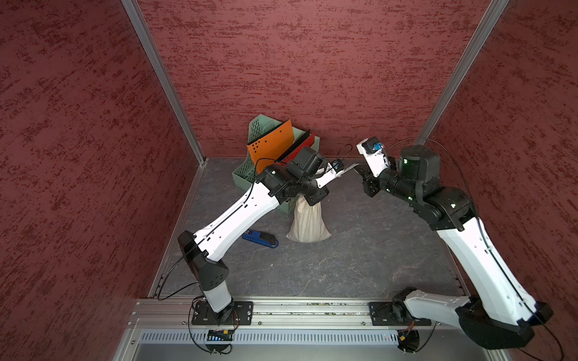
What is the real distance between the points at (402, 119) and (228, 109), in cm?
84.2
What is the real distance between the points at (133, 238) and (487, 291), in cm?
97.3
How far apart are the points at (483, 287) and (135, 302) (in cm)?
100.9
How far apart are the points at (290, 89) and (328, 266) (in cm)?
75.6
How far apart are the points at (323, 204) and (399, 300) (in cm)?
49.7
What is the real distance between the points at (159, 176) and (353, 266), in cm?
86.7
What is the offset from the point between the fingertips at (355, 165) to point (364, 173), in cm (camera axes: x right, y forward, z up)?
2.0, -2.4, -2.4
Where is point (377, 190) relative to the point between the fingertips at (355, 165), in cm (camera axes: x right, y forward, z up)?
3.7, -7.1, -6.8
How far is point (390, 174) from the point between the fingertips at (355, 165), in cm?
13.2
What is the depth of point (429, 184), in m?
0.433
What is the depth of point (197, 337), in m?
0.715
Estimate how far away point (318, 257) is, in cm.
88.4
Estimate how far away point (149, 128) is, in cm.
83.2
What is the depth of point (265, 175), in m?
0.489
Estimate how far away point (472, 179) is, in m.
0.837
